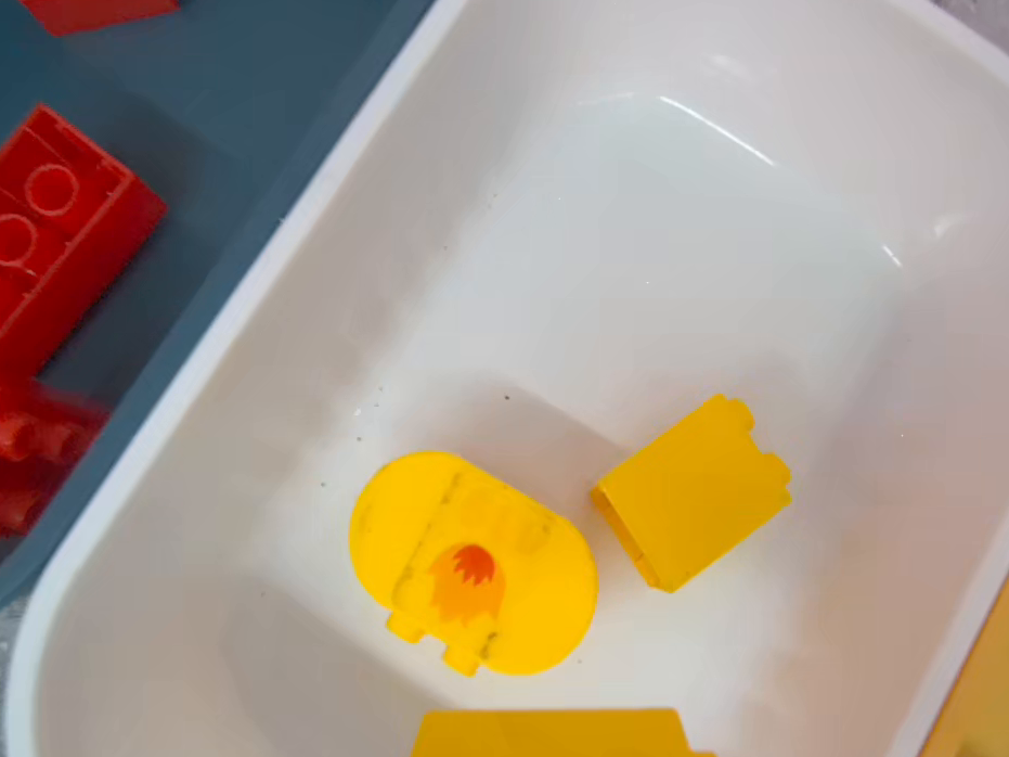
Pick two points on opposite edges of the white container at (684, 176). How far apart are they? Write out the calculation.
Real size ≈ 16.2 cm
Opposite edges: (240, 284), (920, 743)
Size in the image = √((920 − 240)² + (743 − 284)²) = 820 px
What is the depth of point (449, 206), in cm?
20.8
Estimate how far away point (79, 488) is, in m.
0.143
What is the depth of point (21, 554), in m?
0.140
